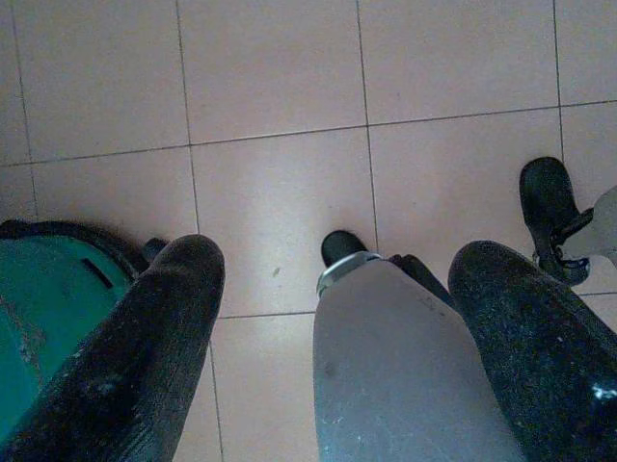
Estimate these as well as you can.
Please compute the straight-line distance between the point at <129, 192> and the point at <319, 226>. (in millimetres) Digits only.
319
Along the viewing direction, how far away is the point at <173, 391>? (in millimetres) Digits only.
68
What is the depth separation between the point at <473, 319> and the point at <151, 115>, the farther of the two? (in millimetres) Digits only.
535
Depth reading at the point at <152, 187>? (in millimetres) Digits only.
634
